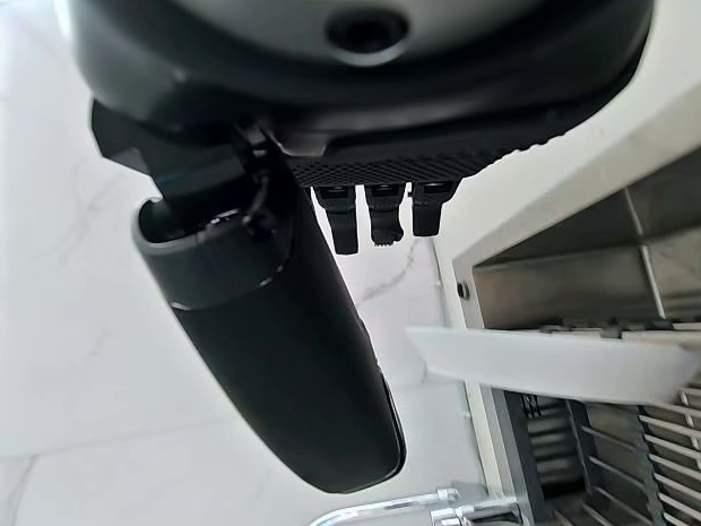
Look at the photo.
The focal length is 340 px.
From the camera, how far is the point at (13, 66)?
60.5 centimeters
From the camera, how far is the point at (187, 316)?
6.5 centimeters
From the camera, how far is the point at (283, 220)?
6.3 centimeters
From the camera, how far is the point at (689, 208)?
21.5 centimeters
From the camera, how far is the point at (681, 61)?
17.2 centimeters
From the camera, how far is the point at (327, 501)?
46.1 centimeters
